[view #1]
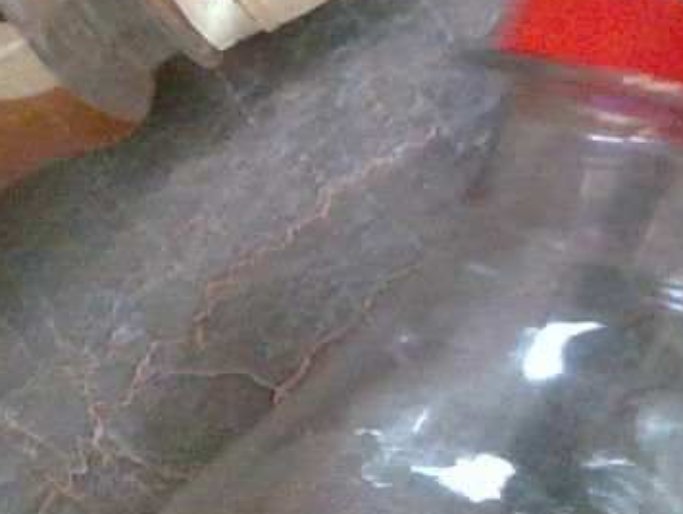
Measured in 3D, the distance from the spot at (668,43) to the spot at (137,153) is 6.4 centimetres.
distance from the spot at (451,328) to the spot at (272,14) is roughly 4.2 centimetres
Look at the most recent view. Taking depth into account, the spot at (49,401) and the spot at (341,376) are 4.3 centimetres apart.
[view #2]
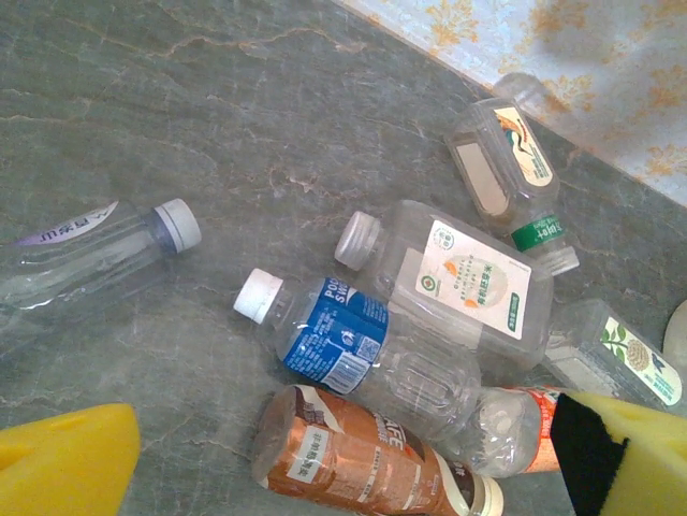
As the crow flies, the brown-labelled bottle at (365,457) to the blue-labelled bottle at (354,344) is 6.1 centimetres.
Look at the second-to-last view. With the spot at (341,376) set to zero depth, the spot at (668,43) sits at -2.7 centimetres.
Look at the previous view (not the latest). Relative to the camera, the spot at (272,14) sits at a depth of 7.1 centimetres.
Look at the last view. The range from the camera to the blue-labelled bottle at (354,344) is 24.5 centimetres.
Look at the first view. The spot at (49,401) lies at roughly 10.8 centimetres from the camera.
